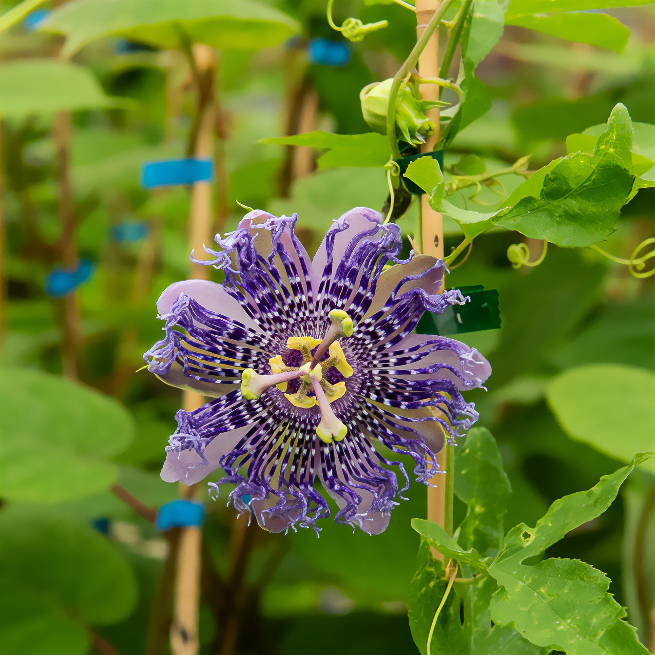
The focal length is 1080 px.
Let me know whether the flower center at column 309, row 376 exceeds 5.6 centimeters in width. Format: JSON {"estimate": false}
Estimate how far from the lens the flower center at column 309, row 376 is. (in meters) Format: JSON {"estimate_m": 0.279}
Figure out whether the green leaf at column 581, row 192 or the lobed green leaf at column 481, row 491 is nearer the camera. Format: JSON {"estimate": "green leaf"}
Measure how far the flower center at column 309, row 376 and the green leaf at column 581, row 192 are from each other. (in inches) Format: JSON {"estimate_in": 3.3}
